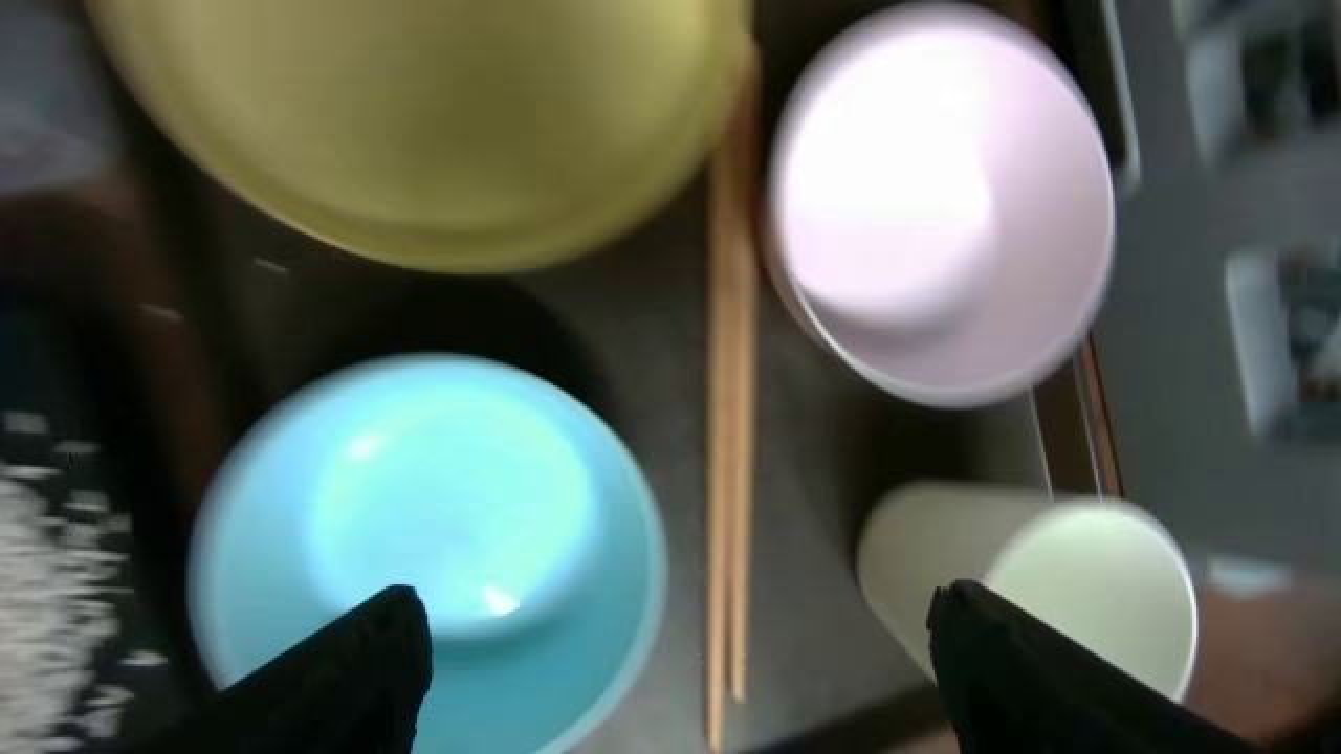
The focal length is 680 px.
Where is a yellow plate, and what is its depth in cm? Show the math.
Position in the image: (464, 135)
Edge pixels: (170, 136), (715, 136)
Size in the image = 715 - 170 = 545 px
Actual size ≈ 17.2 cm
Depth = focal length × actual size / size in the image = 680 × 17.2 / 545 = 21.5 cm
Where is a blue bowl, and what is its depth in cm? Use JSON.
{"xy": [430, 478], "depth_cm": 22.5}
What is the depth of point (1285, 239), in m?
0.208
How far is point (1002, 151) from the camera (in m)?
0.241
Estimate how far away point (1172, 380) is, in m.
0.254
